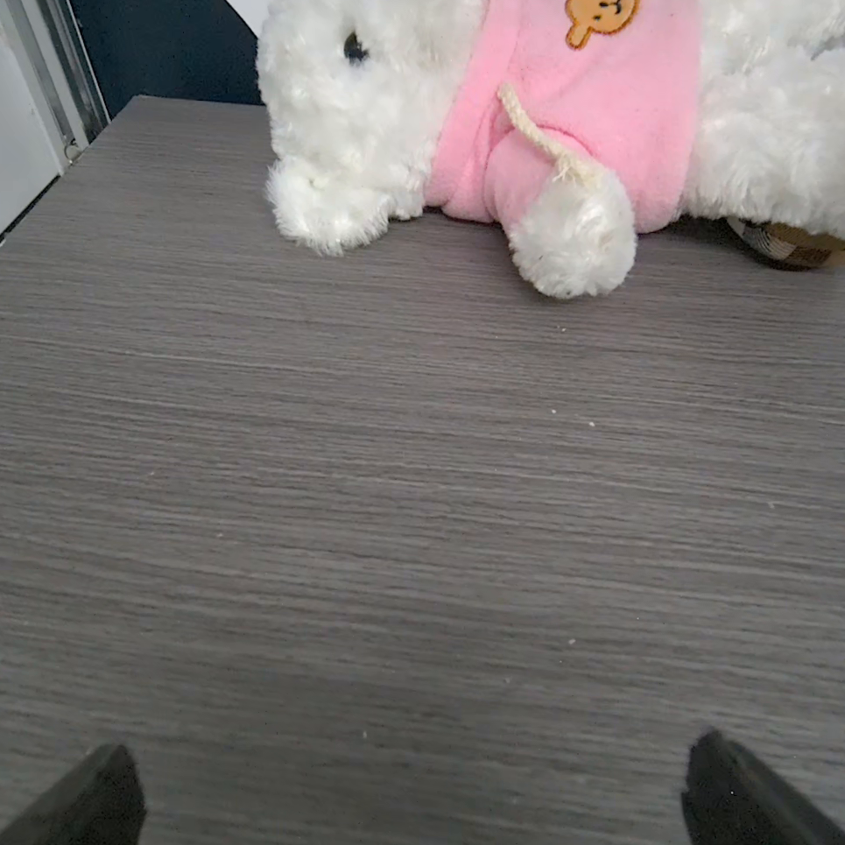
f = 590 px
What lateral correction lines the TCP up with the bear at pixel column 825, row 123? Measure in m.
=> 0.163 m to the right
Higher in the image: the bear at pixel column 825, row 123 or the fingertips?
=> the bear at pixel column 825, row 123
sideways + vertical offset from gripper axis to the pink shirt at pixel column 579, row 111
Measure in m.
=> 0.075 m to the right and 0.095 m up
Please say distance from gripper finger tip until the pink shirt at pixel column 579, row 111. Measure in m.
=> 0.251 m
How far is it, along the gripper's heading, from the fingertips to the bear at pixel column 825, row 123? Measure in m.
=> 0.191 m
